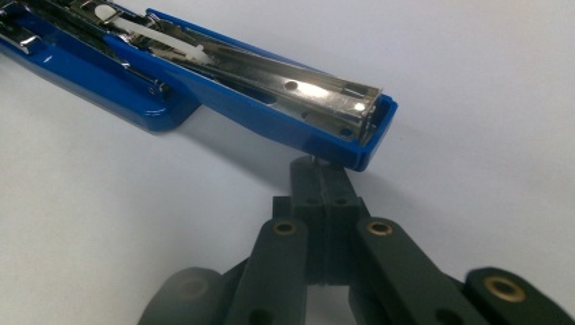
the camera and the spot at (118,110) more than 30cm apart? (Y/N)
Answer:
N
